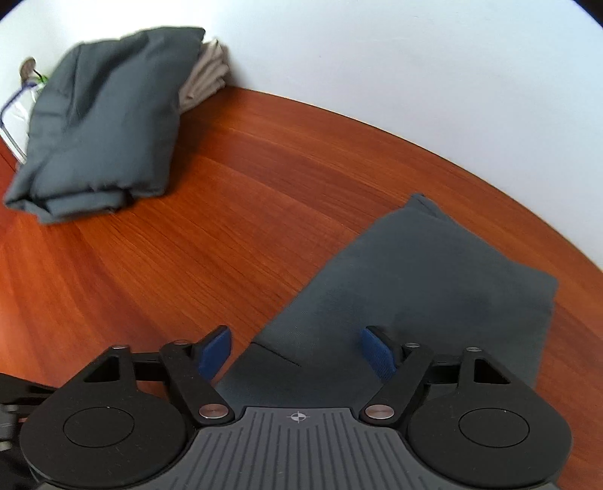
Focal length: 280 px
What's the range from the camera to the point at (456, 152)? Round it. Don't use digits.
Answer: Twenty-six centimetres
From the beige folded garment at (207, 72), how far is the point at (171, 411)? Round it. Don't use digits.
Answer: Forty-eight centimetres
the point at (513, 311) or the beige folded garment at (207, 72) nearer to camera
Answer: The point at (513, 311)
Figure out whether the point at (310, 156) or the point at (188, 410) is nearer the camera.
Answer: The point at (188, 410)
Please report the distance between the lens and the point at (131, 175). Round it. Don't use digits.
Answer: Twenty-six centimetres
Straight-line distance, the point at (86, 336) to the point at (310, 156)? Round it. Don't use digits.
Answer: Thirty-one centimetres
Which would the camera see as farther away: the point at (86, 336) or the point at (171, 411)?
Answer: The point at (86, 336)
